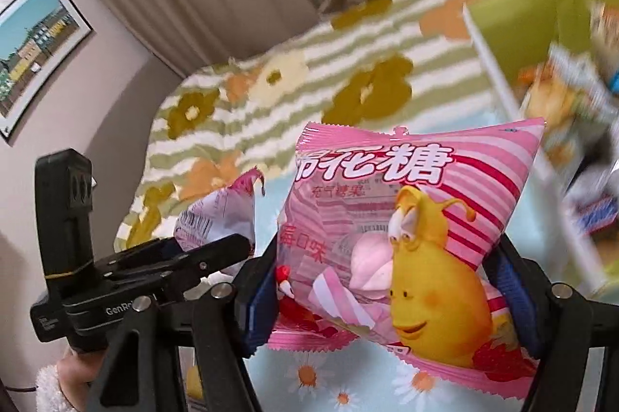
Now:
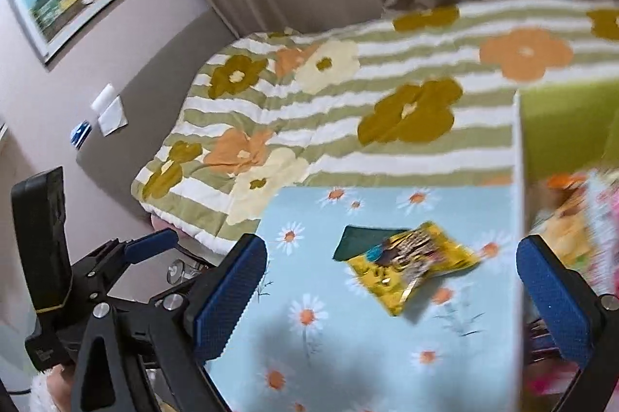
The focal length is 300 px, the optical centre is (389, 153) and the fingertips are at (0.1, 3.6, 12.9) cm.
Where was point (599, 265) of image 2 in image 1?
[594, 96]
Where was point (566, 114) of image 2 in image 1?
[515, 22]
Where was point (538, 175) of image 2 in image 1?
[510, 76]
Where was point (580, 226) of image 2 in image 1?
[562, 82]
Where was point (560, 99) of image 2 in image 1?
[506, 8]
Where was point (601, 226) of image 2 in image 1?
[580, 72]
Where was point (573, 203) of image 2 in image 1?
[547, 69]
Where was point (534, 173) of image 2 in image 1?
[507, 73]
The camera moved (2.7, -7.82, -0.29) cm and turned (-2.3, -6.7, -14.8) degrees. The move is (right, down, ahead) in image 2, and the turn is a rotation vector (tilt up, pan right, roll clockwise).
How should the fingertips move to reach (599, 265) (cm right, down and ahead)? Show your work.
Match in image 1: (594, 96)
Lens distortion: too large to triangulate
Depth: about 15.7 cm
Right of the camera: about 14.4 cm
Down from the camera: about 7.7 cm
Offset = (right, down, depth) - fingertips = (14.4, 7.7, 15.7) - (0.1, 3.6, 12.9) = (14.3, 4.1, 2.8) cm
Between the fingers? no
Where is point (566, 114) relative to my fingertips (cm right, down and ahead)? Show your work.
Match in image 1: (515, 22)
Lens distortion: too large to triangulate
Depth: about 28.6 cm
Right of the camera: about 19.4 cm
Down from the camera: about -4.3 cm
Offset = (right, down, depth) - fingertips = (19.4, -4.3, 28.6) - (0.1, 3.6, 12.9) = (19.3, -7.9, 15.7) cm
Between the fingers? no
